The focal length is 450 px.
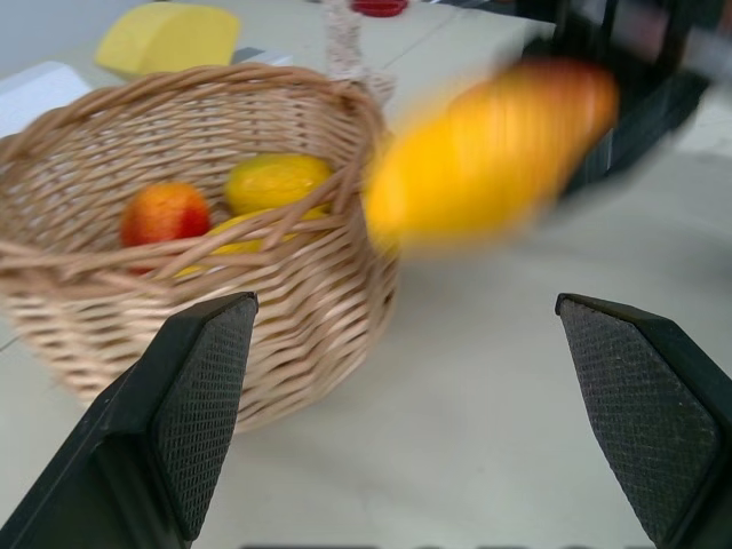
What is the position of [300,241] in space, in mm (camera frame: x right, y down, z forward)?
(-24, -13, 164)

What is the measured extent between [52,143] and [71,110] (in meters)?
0.02

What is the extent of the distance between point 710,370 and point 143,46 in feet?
1.37

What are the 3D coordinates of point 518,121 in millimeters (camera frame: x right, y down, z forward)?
(41, -42, 122)

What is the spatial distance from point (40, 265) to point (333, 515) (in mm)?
145

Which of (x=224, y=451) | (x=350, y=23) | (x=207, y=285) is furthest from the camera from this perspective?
(x=350, y=23)

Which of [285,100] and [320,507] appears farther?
[285,100]

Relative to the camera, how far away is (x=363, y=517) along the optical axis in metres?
0.18

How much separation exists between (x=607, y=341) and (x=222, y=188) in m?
0.28

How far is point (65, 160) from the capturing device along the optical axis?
0.24 metres

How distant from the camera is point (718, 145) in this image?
373mm

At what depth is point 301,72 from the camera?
260 millimetres

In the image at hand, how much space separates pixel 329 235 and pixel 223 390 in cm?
9.9

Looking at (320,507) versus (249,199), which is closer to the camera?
(320,507)

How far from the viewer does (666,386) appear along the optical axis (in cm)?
6.7

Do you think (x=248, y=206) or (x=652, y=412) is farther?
(x=248, y=206)

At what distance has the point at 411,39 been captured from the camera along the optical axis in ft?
1.89

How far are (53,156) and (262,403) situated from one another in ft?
0.56

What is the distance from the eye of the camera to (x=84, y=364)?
7.28 inches

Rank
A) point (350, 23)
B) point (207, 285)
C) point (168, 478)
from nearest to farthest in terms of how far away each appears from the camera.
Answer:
point (168, 478)
point (207, 285)
point (350, 23)

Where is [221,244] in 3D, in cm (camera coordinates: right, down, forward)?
(-4.8, -1.1, 14.8)

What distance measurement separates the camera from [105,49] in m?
0.37

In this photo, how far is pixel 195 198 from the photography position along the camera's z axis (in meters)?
0.27
